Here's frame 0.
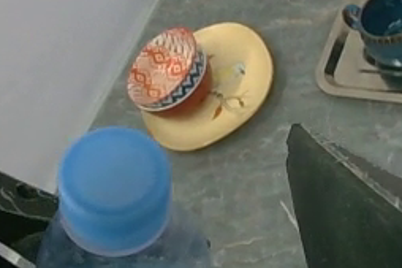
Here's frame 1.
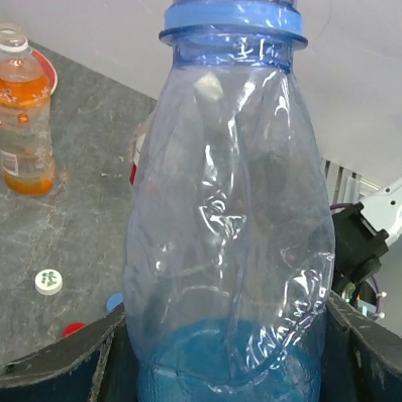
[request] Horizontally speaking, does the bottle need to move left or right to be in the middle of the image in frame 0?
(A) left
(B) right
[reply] (B) right
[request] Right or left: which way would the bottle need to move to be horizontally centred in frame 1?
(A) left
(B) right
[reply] (B) right
